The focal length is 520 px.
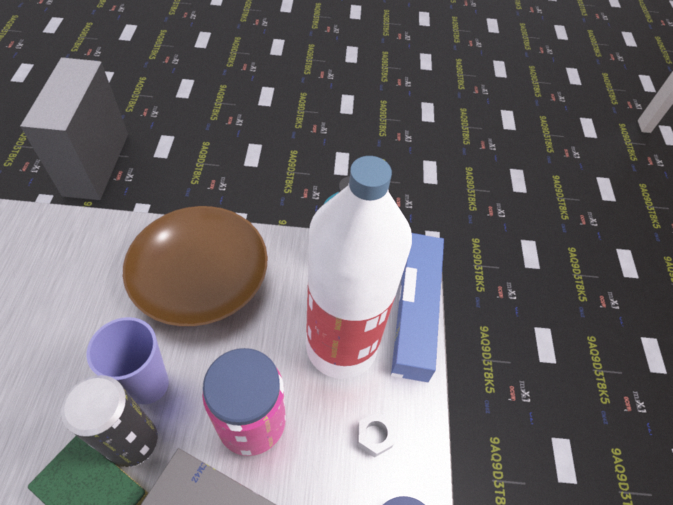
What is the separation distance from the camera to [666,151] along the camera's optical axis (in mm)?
2132

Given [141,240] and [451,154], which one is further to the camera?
[451,154]

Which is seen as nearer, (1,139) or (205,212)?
(205,212)

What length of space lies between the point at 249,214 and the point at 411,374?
1310 mm

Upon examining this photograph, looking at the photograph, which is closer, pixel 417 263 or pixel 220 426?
pixel 220 426

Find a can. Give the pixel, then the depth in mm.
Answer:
(109, 421), 440 mm

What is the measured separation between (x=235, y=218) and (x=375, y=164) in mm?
356

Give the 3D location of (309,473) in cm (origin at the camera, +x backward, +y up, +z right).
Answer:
(-55.1, -23.5, -2.9)

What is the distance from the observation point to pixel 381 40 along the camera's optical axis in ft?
7.998

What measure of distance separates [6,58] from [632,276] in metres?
2.627

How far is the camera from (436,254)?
0.668 metres

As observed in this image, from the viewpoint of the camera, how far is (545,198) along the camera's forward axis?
6.387ft

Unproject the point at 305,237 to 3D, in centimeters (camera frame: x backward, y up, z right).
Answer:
(-72.0, 2.1, -4.4)

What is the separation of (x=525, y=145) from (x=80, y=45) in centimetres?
196.8

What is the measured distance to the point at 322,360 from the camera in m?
0.583

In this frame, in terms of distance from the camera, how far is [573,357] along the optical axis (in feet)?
5.225

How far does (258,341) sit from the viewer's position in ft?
2.066

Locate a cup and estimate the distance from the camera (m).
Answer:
(127,355), 0.566 m

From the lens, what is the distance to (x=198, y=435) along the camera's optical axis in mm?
565
